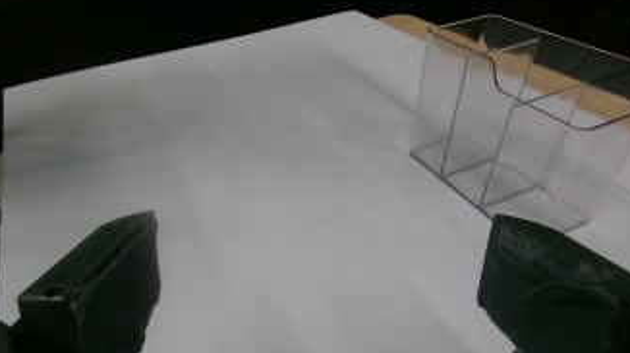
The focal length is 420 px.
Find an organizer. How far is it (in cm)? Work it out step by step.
Pixel: (505, 135)
Edges: (420, 91), (625, 159)
Span in the image = √((625 - 420)² + (159 - 91)²) = 216 px
Actual span ≈ 13.1 cm
Distance = focal length · actual span / span in the image = 420 · 13.1 / 216 = 25.5 cm
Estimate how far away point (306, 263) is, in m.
0.27
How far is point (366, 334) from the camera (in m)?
0.23
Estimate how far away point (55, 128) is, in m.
0.43
